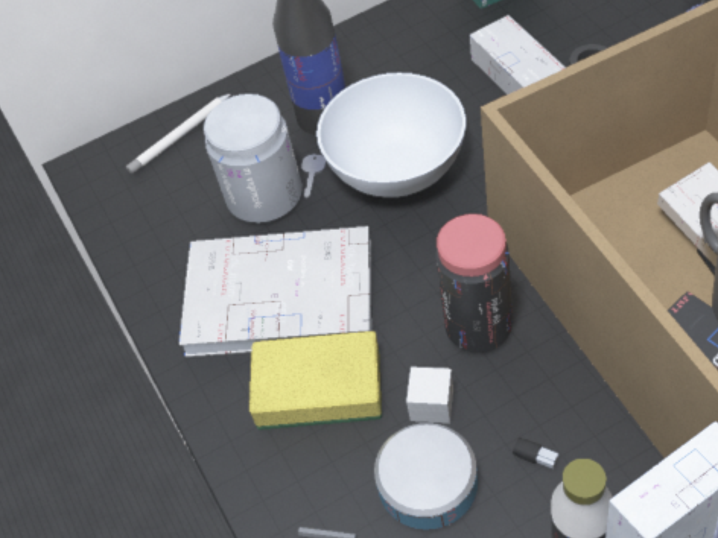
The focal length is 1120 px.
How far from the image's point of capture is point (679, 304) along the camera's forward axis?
99.8 centimetres

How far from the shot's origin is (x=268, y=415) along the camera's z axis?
0.991 metres

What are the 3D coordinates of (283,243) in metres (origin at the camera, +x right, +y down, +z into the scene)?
(-0.074, -0.025, 1.109)

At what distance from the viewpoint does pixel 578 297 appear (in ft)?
3.159

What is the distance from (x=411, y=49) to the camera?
1.282 metres

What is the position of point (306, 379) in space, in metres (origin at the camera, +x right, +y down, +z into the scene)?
(-0.047, 0.098, 0.998)

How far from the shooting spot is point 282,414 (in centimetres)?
99.0

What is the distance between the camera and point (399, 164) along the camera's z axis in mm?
1174

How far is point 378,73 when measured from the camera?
1265mm

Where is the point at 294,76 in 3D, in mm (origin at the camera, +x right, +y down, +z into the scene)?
(-67, -199, 1157)

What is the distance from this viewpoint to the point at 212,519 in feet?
6.499

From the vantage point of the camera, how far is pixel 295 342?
40.26 inches
